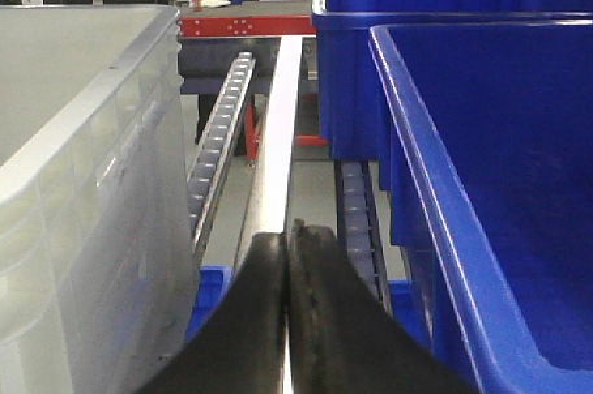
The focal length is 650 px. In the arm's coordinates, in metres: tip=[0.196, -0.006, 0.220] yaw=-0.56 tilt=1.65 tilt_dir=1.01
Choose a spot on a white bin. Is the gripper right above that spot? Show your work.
White bin: at (34, 273)
Spot straight below the gripper: (291, 264)
Error right in the image ~ -0.085 m
Error up in the image ~ 0.093 m
Image right, in the arm's axes = (cos(yaw), sin(yaw)) = (cos(-0.56), sin(-0.56)) = (0.847, -0.531)
Image up, in the arm's axes = (-sin(yaw), cos(yaw)) = (0.531, 0.847)
Move = error right * image right + error up * image up = -0.085 * (0.847, -0.531) + 0.093 * (0.531, 0.847) = (-0.023, 0.124) m
New position = tip + move = (0.196, -0.006) + (-0.023, 0.124) = (0.173, 0.118) m
Distance to move = sqrt((-0.023)**2 + 0.124**2) = 0.126 m
Lined up (within 0.02 m)? 0.126 >= 0.02, so no
